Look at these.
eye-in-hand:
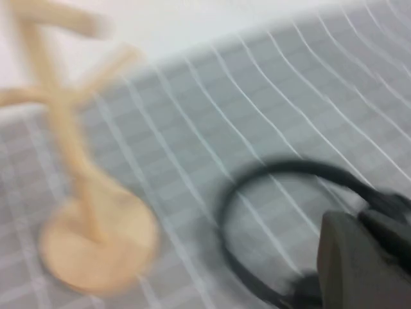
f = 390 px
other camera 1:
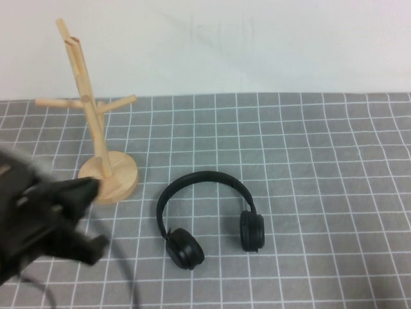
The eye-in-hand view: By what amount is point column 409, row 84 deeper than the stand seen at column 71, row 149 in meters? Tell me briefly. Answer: Roughly 0.273 metres.
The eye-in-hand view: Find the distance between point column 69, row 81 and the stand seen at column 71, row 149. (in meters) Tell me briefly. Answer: I'd say 0.294 metres.
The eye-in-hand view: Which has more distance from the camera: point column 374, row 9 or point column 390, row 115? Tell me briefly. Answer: That's point column 374, row 9.
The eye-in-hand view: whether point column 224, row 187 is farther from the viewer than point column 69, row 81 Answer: Nope
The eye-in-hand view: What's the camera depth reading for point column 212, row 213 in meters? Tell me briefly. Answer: Estimated at 0.450 metres.
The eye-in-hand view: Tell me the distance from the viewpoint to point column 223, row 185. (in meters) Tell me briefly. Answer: Around 0.475 metres.
